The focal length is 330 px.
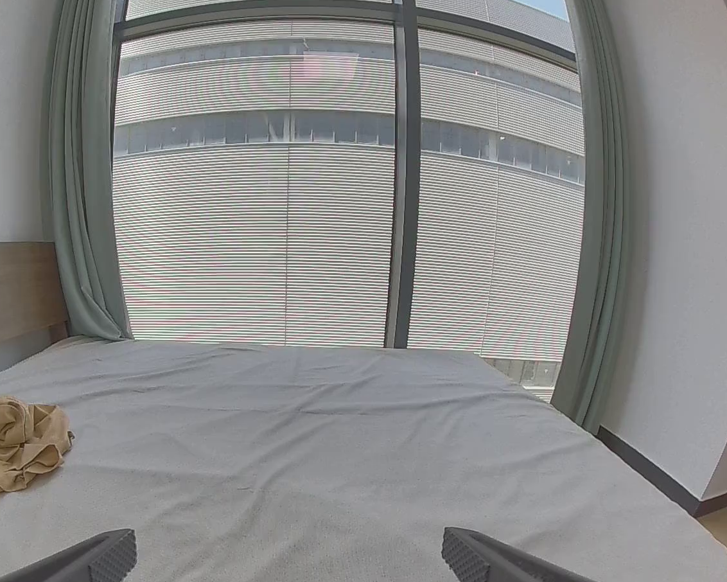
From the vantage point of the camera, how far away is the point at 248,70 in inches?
56.20

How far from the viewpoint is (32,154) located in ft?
3.44

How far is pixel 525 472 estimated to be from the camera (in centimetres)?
57.9

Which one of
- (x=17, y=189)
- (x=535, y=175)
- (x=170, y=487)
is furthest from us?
(x=535, y=175)

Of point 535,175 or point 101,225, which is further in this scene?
point 535,175

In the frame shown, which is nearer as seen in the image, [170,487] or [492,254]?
[170,487]

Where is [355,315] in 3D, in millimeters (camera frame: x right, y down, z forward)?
(-37, 112, 1610)

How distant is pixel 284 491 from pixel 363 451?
20.0 centimetres

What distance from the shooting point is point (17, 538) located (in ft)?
0.69

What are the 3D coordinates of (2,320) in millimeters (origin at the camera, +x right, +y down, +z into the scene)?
(-1356, 30, 808)

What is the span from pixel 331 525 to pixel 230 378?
25.95 inches

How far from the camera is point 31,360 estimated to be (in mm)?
840

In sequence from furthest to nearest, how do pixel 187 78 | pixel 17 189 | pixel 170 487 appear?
pixel 187 78
pixel 17 189
pixel 170 487

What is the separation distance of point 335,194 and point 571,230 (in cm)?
120.1

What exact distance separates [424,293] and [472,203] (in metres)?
0.47

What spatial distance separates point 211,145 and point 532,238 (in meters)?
1.56

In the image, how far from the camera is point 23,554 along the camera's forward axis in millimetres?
193

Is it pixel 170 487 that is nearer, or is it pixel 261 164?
pixel 170 487

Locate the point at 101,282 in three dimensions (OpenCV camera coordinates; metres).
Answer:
(-1.162, -0.093, 1.220)

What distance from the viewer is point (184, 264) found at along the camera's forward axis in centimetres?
141.0

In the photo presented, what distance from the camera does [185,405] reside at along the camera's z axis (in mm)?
710

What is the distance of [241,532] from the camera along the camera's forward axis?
350 millimetres

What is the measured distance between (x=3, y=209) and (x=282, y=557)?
1.63 metres
